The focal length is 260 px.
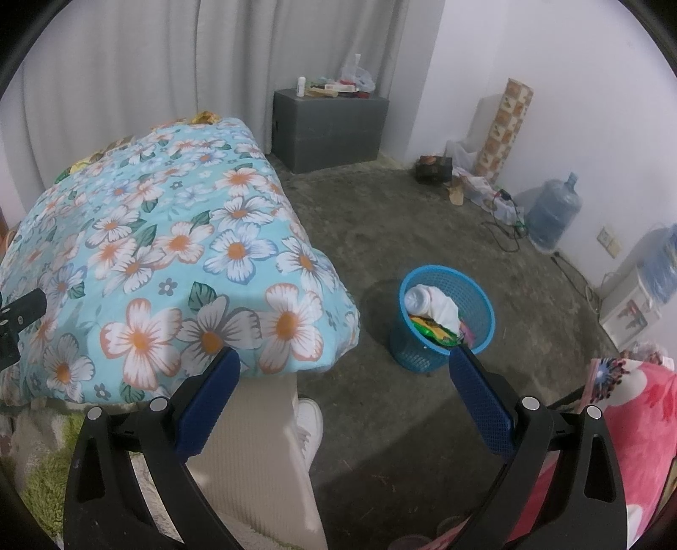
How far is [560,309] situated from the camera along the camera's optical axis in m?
0.883

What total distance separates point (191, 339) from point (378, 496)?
22.34 inches

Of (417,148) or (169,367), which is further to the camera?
(417,148)

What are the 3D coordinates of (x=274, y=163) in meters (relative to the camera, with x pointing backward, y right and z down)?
(-1.318, -0.352, -0.635)

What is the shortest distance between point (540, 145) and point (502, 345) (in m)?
1.246

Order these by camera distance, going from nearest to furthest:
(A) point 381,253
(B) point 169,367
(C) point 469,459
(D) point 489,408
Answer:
(D) point 489,408
(B) point 169,367
(C) point 469,459
(A) point 381,253

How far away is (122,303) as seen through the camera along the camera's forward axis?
6.72 inches

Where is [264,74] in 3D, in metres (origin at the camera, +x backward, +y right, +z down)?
(-0.938, -0.356, -0.984)

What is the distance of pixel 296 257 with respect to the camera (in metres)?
0.243

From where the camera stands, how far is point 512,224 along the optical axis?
1.236 m

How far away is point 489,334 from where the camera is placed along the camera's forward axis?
0.538 metres

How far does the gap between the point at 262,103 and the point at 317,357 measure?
1.335 m

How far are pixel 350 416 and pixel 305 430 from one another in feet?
0.434

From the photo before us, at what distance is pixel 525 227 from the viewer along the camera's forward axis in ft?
3.977

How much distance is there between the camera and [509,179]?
4.354 ft

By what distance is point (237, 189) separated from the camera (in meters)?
0.303

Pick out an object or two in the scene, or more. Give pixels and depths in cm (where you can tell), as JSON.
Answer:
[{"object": "blue mesh waste basket", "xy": [444, 317]}, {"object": "patterned roll", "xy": [504, 127], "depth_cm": 110.9}, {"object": "grey cabinet", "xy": [330, 127], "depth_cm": 117.3}]

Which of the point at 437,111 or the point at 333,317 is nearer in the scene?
the point at 333,317
